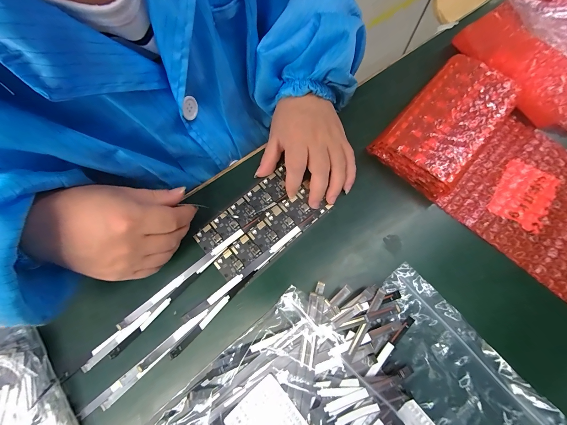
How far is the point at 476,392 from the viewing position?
7.96 inches

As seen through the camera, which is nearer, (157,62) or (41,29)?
(41,29)

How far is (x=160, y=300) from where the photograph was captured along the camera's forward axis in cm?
23.6

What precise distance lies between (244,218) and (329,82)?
0.168 metres

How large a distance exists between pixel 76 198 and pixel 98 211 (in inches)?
0.68

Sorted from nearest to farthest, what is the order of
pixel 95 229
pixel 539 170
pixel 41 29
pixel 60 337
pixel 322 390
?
pixel 41 29 < pixel 95 229 < pixel 322 390 < pixel 60 337 < pixel 539 170

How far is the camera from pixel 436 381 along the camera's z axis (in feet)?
0.683

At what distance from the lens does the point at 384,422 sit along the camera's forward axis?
0.646ft

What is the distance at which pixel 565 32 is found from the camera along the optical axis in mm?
302

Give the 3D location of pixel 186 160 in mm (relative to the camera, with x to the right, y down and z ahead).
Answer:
(-104, -55, 261)

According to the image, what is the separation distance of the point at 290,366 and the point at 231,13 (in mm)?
293

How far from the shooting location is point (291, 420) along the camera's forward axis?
19.9cm

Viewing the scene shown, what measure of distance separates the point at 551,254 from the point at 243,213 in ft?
0.988

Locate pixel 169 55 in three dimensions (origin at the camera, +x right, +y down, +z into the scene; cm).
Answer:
(-7.9, -10.9, 16.9)

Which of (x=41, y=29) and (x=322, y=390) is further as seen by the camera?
(x=322, y=390)

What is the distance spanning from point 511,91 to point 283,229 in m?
0.279

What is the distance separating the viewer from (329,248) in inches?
9.78

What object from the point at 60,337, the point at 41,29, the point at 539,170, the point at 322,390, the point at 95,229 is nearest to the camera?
the point at 41,29

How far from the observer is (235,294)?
0.778ft

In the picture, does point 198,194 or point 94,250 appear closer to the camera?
point 94,250

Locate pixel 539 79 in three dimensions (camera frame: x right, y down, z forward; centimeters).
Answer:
(26.1, -13.6, 24.7)

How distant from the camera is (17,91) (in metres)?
0.136

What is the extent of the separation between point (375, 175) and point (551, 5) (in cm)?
33.3
